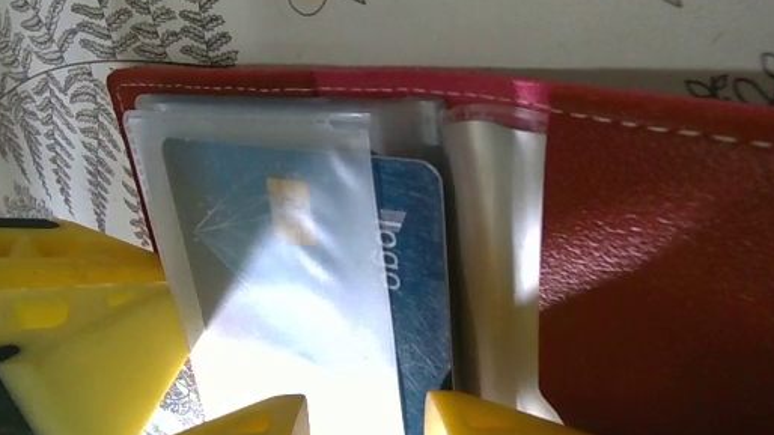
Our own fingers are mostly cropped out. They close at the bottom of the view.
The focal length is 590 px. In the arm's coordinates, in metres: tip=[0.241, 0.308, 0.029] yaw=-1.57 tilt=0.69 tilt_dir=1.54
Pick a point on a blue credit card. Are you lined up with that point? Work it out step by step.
Blue credit card: pixel (411, 288)
Going straight down, the gripper lands at: (393, 398)
Error right in the picture: about 0.003 m
Error up in the picture: about 0.023 m
Picture right, in the arm's axes = (cos(yaw), sin(yaw)) = (cos(-1.57), sin(-1.57)) = (0.001, -1.000)
Picture up, in the arm's axes = (-sin(yaw), cos(yaw)) = (1.000, 0.001)
Move = error right * picture right + error up * picture up = 0.003 * (0.001, -1.000) + 0.023 * (1.000, 0.001) = (0.023, -0.003) m
Goal = tip + move = (0.241, 0.308) + (0.023, -0.003) = (0.264, 0.305) m
Distance to move = sqrt(0.023^2 + (-0.003)^2) = 0.023 m
Lined up (within 0.02 m)? 0.023 >= 0.02, so no
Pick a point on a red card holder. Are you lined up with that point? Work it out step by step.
Red card holder: pixel (691, 288)
Going straight down, the gripper lands at: (393, 398)
Error right in the picture: about 0.038 m
Error up in the picture: about 0.036 m
Picture right, in the arm's axes = (cos(yaw), sin(yaw)) = (cos(-1.57), sin(-1.57)) = (0.001, -1.000)
Picture up, in the arm's axes = (-sin(yaw), cos(yaw)) = (1.000, 0.001)
Move = error right * picture right + error up * picture up = 0.038 * (0.001, -1.000) + 0.036 * (1.000, 0.001) = (0.036, -0.038) m
Goal = tip + move = (0.241, 0.308) + (0.036, -0.038) = (0.277, 0.270) m
Distance to move = sqrt(0.036^2 + (-0.038)^2) = 0.052 m
Lined up (within 0.02 m)? 0.052 >= 0.02, so no
